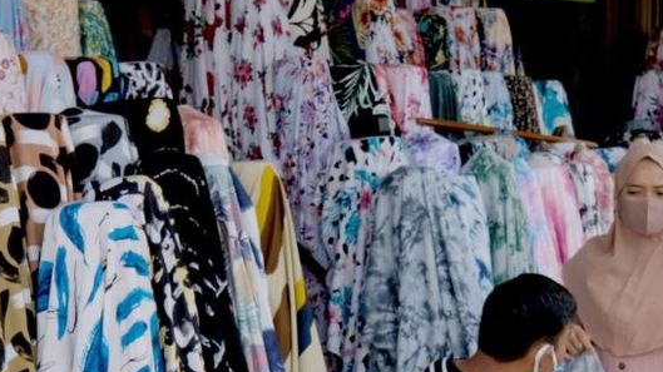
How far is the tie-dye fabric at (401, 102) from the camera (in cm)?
450.8
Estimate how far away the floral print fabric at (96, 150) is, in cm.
268.6
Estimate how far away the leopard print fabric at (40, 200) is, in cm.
256.6
